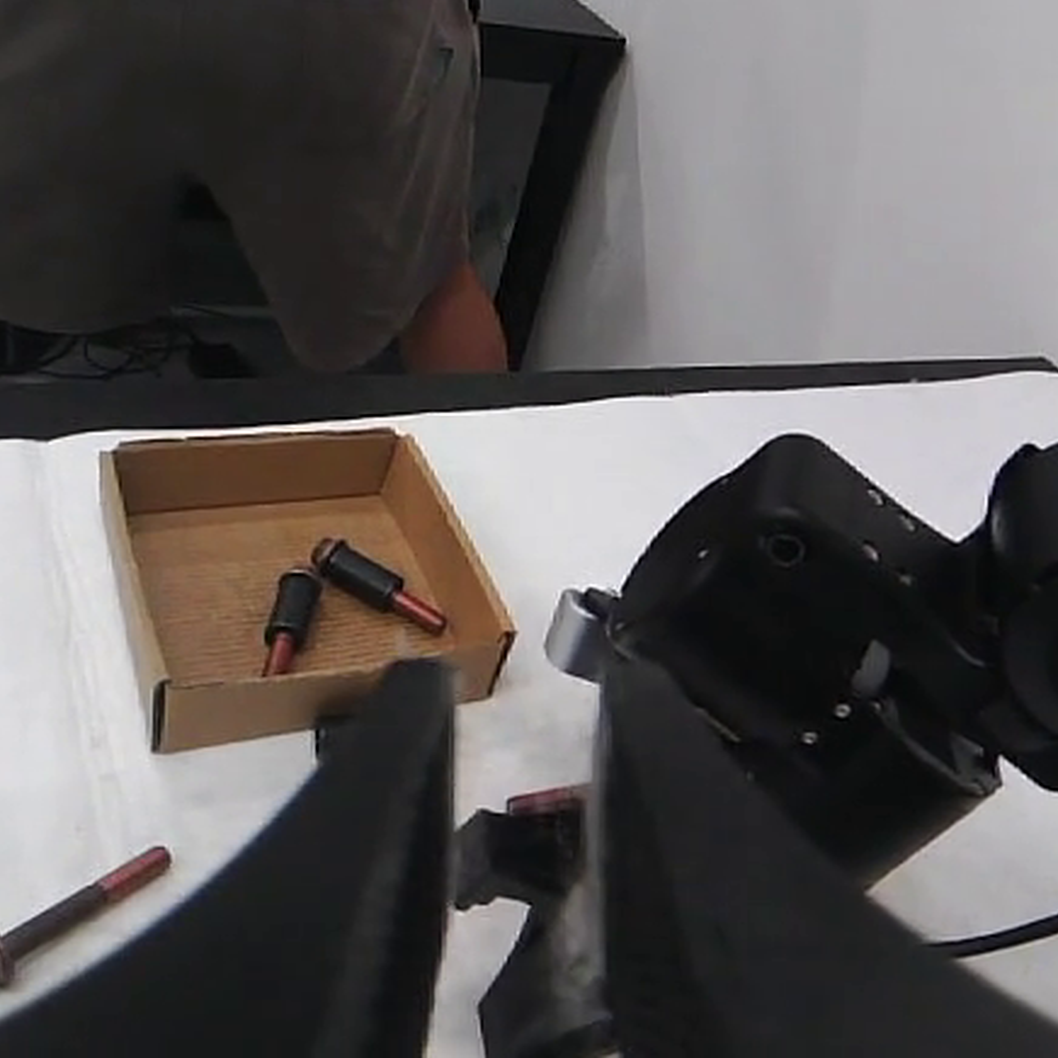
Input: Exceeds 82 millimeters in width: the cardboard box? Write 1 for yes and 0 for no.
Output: 1
